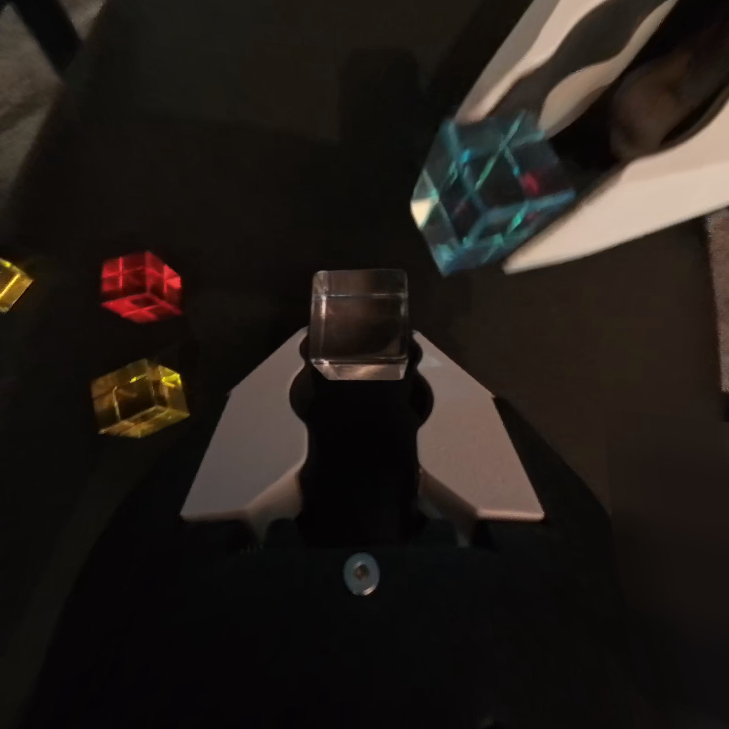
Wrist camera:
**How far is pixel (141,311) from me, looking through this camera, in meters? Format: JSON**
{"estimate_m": 0.159}

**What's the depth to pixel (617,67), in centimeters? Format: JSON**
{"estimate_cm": 9.6}

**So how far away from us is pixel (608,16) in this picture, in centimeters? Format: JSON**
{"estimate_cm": 6.7}

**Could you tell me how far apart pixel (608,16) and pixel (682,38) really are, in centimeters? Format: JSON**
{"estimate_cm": 6.3}

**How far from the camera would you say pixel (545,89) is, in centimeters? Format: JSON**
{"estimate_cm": 7.5}

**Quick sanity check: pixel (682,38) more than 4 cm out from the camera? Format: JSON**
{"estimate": true}

